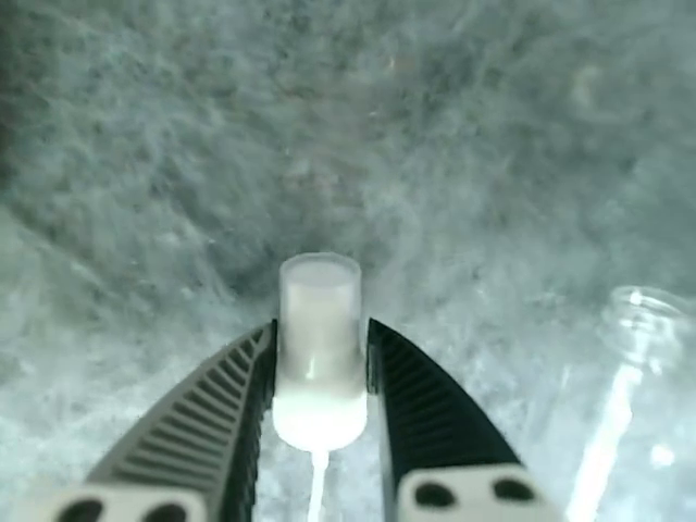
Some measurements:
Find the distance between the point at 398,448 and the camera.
8.6 cm

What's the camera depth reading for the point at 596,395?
17.0 cm

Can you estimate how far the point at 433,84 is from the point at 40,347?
12.1 cm

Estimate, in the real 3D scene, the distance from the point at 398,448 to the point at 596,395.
11.4 cm

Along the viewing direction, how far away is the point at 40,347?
13.0 cm

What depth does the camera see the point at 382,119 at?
11.9 cm

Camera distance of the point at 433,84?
11.8 cm

